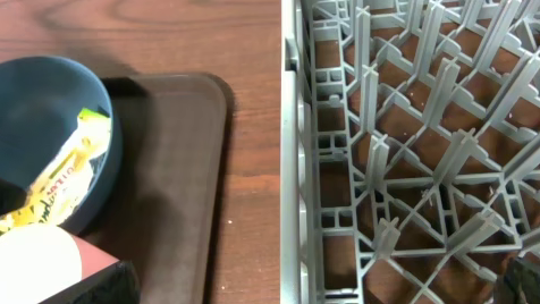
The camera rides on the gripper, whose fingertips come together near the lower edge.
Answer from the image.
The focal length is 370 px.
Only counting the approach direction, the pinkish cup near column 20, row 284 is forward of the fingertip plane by 91 mm.
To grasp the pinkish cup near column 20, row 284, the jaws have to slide left.
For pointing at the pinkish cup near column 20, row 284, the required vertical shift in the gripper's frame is down.
